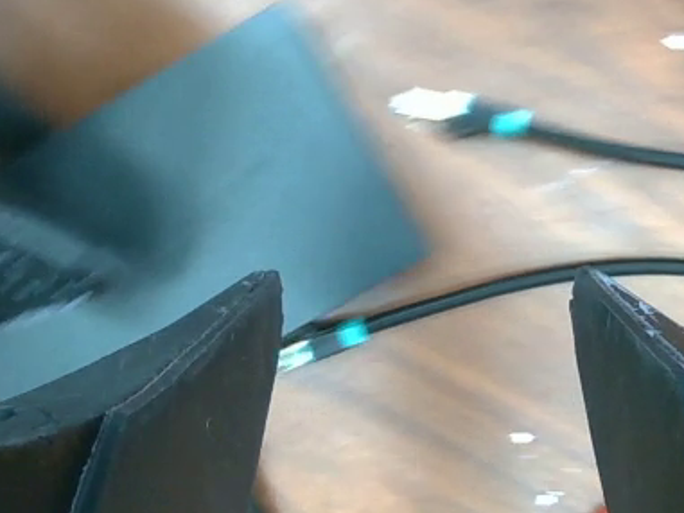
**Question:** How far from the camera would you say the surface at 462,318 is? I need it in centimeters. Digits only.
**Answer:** 26.4

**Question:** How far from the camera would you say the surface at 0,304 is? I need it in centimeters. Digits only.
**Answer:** 20.1

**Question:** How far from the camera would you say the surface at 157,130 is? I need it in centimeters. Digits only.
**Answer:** 24.6

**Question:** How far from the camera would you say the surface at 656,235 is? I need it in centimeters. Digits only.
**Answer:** 25.1

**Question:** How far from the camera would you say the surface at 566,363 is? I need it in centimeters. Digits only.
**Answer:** 26.0

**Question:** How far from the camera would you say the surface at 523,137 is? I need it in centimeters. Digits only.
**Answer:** 25.4

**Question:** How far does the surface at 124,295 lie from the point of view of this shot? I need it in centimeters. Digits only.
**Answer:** 25.4

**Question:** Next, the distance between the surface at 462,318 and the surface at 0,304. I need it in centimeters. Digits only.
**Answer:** 15.0

